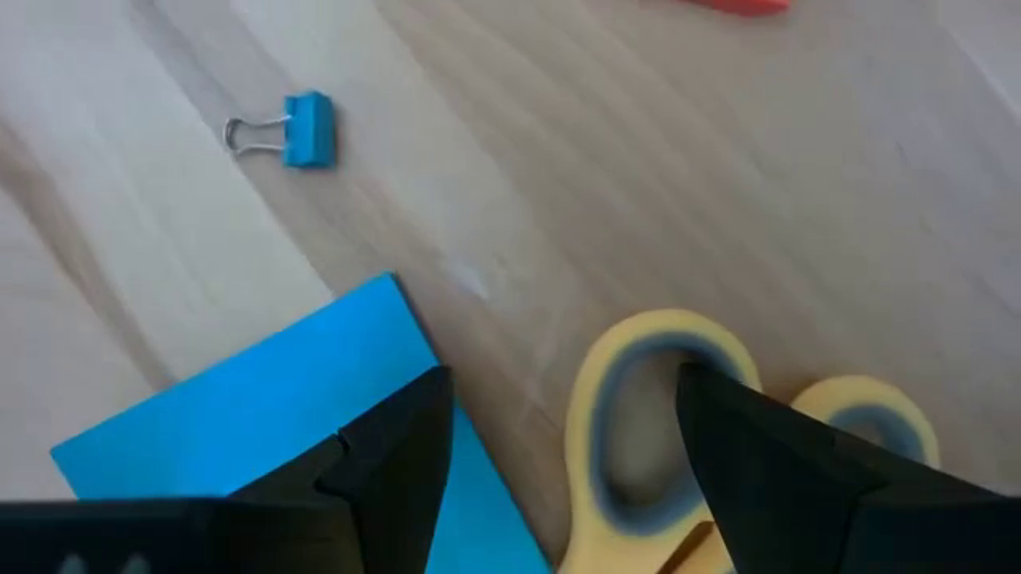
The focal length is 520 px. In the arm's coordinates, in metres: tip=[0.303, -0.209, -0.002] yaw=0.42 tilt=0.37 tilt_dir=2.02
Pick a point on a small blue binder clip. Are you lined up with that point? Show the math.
Small blue binder clip: pixel (307, 150)
Spot straight below the gripper: (562, 382)
Gap right in the picture: about -0.051 m
Gap up in the picture: about 0.047 m
Picture right, in the arm's axes = (cos(yaw), sin(yaw)) = (cos(0.42), sin(0.42)) = (0.913, 0.408)
Picture up, in the arm's axes = (-sin(yaw), cos(yaw)) = (-0.408, 0.913)
Move = gap right * picture right + gap up * picture up = -0.051 * (0.913, 0.408) + 0.047 * (-0.408, 0.913) = (-0.066, 0.022) m
New position = tip + move = (0.303, -0.209) + (-0.066, 0.022) = (0.237, -0.187) m
Length of the move = sqrt((-0.066)^2 + 0.022^2) = 0.070 m
Lined up (within 0.02 m)? 0.070 >= 0.02, so no
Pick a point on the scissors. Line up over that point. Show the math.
Scissors: pixel (629, 539)
Spot straight below the gripper: (562, 382)
Gap right in the picture: about 0.013 m
Gap up in the picture: about -0.030 m
Picture right, in the arm's axes = (cos(yaw), sin(yaw)) = (cos(0.42), sin(0.42)) = (0.913, 0.408)
Picture up, in the arm's axes = (-sin(yaw), cos(yaw)) = (-0.408, 0.913)
Move = gap right * picture right + gap up * picture up = 0.013 * (0.913, 0.408) + (-0.030) * (-0.408, 0.913) = (0.024, -0.022) m
New position = tip + move = (0.303, -0.209) + (0.024, -0.022) = (0.327, -0.231) m
Length of the move = sqrt(0.024^2 + (-0.022)^2) = 0.033 m
Lined up before moving (within 0.02 m)? 0.033 >= 0.02, so no
